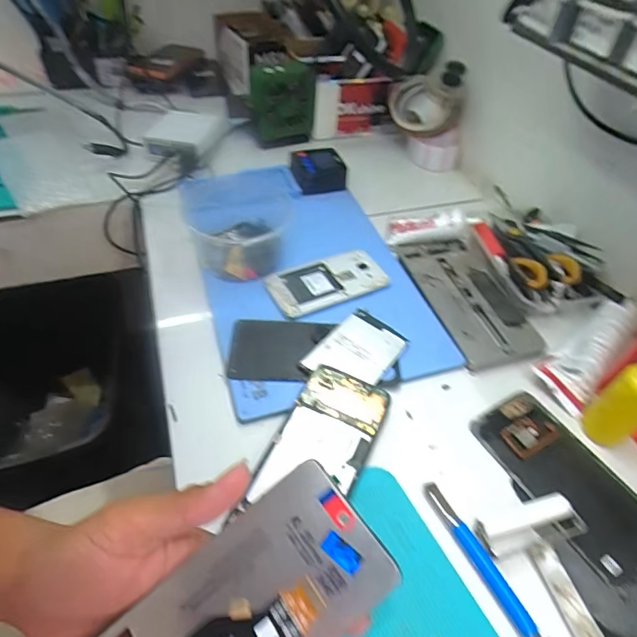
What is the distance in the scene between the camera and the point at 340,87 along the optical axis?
65.4 centimetres

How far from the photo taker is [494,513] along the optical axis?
33.2 centimetres

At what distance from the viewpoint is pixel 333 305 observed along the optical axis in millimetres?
460

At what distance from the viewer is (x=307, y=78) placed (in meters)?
0.609

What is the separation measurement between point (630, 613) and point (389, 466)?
18.2cm

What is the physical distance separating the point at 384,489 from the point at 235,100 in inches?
24.54

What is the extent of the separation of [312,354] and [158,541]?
0.726 feet

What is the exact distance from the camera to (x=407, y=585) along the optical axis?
0.297 m

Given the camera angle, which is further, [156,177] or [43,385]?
[43,385]

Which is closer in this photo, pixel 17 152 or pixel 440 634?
pixel 440 634

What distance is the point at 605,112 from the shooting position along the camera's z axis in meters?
0.457

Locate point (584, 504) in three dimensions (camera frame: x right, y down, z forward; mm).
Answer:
(203, 143, 340)

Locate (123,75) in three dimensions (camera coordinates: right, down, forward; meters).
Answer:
(-0.303, -0.378, 0.692)

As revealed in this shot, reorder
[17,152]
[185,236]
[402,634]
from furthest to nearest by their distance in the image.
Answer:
[17,152] → [185,236] → [402,634]

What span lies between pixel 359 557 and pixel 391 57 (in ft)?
2.132

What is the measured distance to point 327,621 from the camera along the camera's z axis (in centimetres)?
20.0

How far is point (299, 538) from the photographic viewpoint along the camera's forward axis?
215 millimetres

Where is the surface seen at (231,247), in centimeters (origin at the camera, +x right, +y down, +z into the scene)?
(-9.4, -7.7, 48.3)

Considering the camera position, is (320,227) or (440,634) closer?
(440,634)

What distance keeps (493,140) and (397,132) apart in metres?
0.151

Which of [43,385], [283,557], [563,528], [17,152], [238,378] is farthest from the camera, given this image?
[43,385]

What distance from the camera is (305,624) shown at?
0.200m

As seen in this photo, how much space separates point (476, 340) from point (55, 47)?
71.6cm
